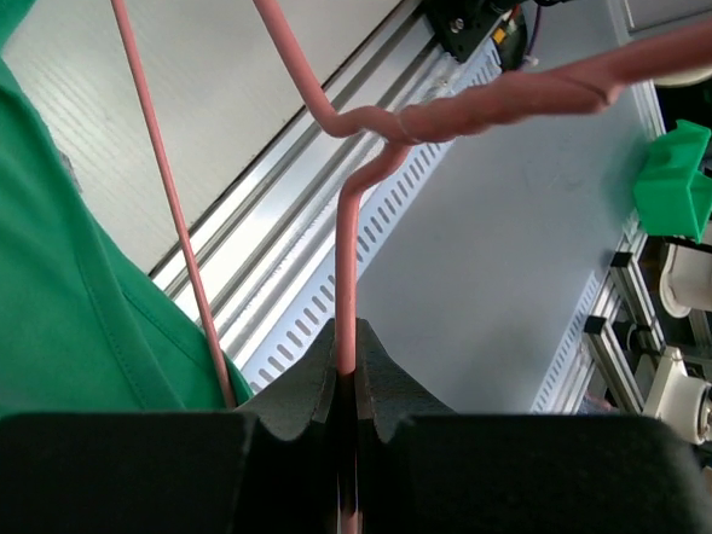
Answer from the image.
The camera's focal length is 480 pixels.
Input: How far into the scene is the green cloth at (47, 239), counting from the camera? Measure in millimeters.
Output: Roughly 246 millimeters.
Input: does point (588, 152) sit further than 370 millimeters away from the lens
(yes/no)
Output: Yes.
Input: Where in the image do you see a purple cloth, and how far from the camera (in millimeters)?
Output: Purple cloth not visible.
